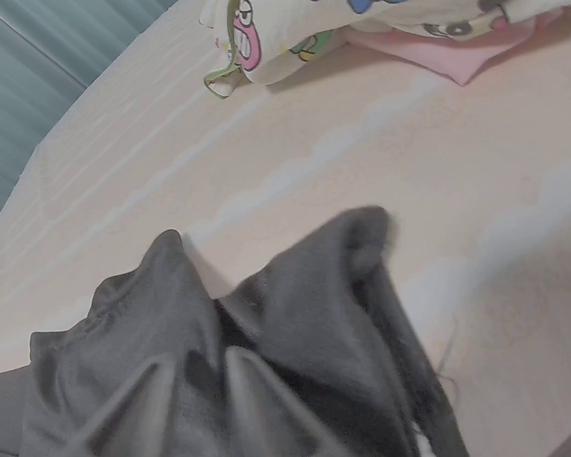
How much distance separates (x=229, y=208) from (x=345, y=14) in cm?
10.8

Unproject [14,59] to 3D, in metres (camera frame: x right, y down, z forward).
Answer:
(-1.306, -0.876, 0.828)

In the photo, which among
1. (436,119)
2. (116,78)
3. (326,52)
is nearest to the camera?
(436,119)

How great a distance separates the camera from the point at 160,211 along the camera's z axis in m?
0.174

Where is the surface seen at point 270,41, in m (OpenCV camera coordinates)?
(-0.002, -0.092, 0.125)

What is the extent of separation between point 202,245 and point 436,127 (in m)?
0.121

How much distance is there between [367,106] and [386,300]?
0.306 ft

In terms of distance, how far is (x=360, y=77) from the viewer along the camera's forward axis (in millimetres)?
146

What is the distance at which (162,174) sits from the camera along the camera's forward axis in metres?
0.196

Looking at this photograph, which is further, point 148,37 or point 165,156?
point 148,37

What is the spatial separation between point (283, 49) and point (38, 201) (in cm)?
51.4

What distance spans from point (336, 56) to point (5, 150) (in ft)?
6.669

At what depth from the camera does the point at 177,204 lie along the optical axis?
0.168 meters

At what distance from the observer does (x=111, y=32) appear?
985 mm

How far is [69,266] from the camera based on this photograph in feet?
0.663

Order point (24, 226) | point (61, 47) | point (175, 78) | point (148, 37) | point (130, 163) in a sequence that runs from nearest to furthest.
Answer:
point (130, 163) → point (175, 78) → point (24, 226) → point (148, 37) → point (61, 47)

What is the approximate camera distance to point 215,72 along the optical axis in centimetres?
19.0

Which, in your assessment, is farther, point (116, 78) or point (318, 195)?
point (116, 78)

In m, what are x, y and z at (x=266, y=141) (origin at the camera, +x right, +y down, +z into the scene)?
(-0.010, -0.049, 0.158)

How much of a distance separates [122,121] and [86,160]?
0.082 m

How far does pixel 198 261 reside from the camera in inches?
5.35

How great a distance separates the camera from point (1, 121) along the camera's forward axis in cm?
100.3

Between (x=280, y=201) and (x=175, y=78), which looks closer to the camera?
(x=280, y=201)
